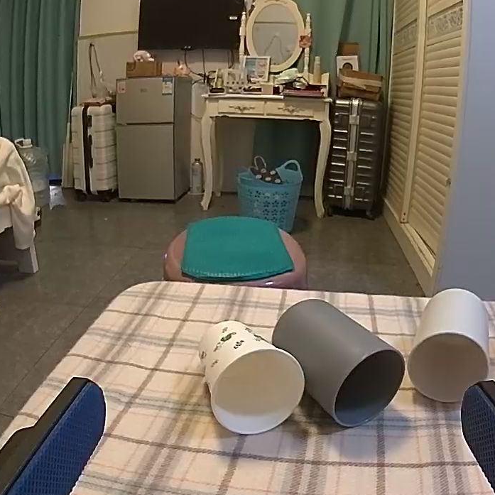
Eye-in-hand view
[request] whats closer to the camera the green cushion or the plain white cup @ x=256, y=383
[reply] Comparing the green cushion and the plain white cup @ x=256, y=383, the smaller distance from the camera belongs to the plain white cup.
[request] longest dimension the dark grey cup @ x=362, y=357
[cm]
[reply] End to end, the dark grey cup @ x=362, y=357 spans about 11 cm.
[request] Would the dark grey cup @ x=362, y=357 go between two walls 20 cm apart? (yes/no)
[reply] yes
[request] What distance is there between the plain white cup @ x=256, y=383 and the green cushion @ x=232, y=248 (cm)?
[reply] The actual distance between the plain white cup @ x=256, y=383 and the green cushion @ x=232, y=248 is close to 49 cm.
